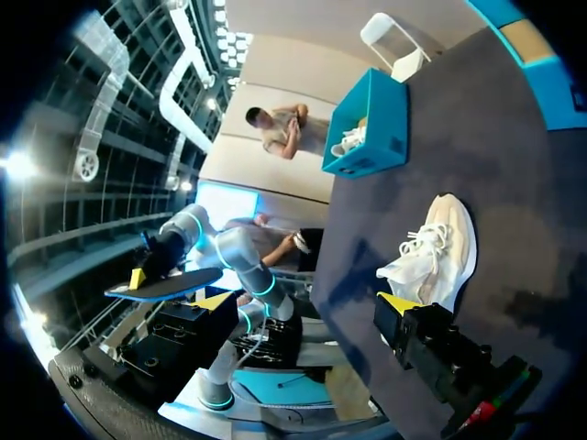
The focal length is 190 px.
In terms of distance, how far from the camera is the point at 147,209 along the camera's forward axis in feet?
13.558

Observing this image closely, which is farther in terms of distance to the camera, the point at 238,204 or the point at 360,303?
the point at 238,204

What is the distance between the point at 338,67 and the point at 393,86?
202.1 centimetres

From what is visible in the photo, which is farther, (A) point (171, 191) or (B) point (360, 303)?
(A) point (171, 191)

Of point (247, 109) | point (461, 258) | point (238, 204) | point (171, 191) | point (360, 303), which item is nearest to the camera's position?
point (461, 258)

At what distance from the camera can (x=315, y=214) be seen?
2.149 metres

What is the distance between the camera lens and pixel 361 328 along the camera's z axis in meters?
0.517

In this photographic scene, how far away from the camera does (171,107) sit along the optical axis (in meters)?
2.877

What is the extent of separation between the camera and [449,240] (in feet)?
0.813

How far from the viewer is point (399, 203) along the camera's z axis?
1.570ft

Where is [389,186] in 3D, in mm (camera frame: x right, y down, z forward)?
(248, -117, 534)

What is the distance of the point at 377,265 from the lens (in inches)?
20.90

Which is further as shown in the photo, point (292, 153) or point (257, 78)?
point (257, 78)

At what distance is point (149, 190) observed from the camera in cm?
398.3

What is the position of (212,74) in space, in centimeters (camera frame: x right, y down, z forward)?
(-280.9, -450.1, 391.8)

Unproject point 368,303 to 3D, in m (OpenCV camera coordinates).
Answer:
(0.185, 0.235, 0.525)

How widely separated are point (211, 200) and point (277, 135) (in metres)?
0.918

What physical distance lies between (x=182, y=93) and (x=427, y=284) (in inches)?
241.18

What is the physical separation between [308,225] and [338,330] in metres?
1.581

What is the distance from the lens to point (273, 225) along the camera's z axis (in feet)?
6.822

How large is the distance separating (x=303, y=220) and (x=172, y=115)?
3.987 meters

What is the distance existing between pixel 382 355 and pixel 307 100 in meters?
2.733

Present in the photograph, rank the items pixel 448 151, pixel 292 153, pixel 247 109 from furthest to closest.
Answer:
pixel 247 109 > pixel 292 153 > pixel 448 151
